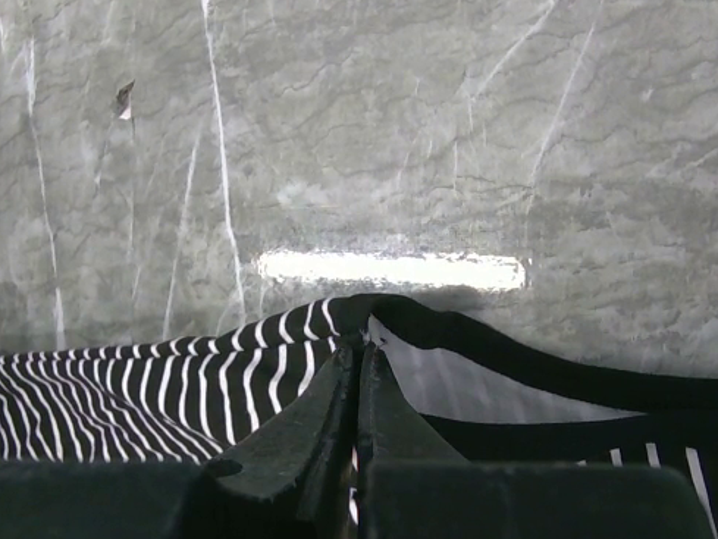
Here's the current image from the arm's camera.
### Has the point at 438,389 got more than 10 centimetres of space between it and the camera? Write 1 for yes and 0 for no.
1

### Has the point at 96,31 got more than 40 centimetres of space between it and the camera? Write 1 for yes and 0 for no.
0

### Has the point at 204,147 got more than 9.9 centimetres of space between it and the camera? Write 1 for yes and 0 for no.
1

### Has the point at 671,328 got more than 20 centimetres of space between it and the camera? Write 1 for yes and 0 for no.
0

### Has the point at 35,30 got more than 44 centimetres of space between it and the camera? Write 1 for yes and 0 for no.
0

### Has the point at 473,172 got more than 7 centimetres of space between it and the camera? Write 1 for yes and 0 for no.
1

